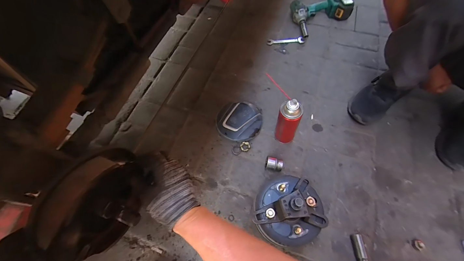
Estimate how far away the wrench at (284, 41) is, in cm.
83.4
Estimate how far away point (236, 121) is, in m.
0.631
